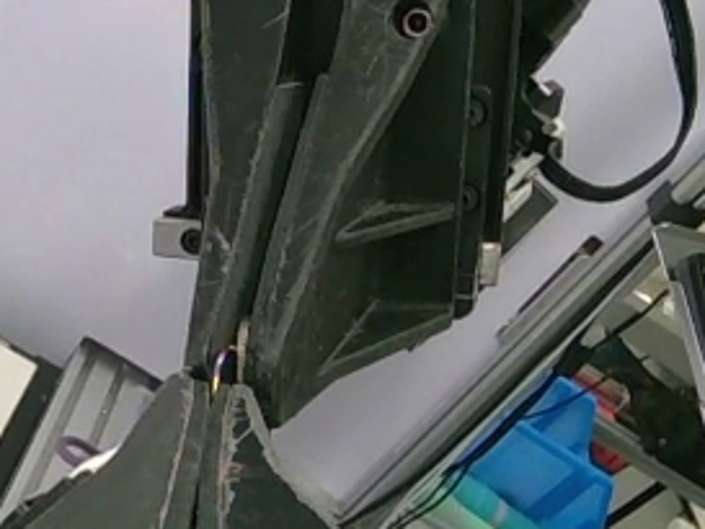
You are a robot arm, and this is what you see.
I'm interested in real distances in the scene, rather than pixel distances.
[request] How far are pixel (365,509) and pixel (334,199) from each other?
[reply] 76.5 cm.
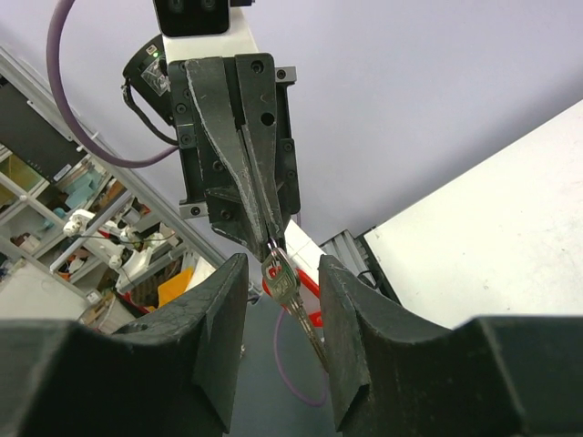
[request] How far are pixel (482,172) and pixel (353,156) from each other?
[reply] 28.4 cm.
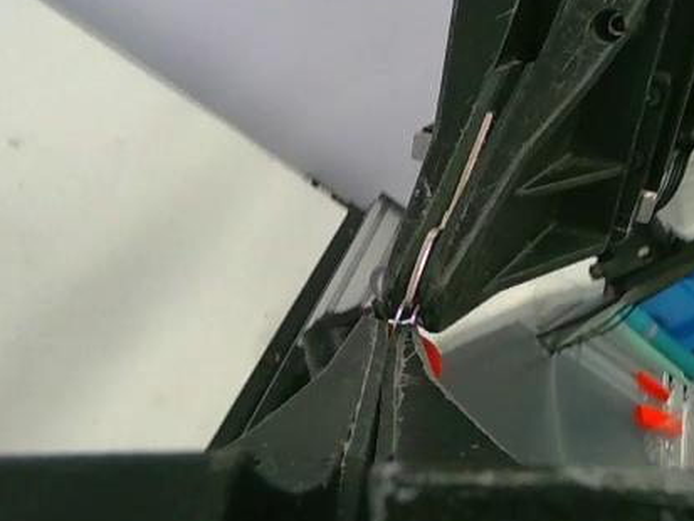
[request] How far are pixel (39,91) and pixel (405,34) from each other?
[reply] 38.8 cm.
